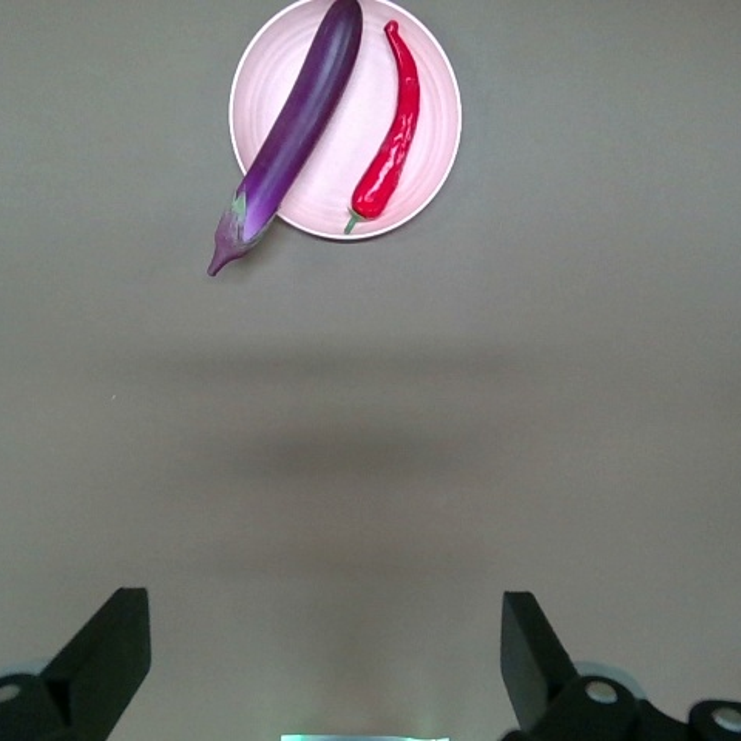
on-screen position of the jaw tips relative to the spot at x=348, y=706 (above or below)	above
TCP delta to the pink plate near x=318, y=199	left 0.03 meters / up 0.19 meters / forward 0.39 meters
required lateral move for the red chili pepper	right
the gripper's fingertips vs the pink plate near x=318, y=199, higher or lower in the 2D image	lower
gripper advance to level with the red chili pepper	0.38 meters
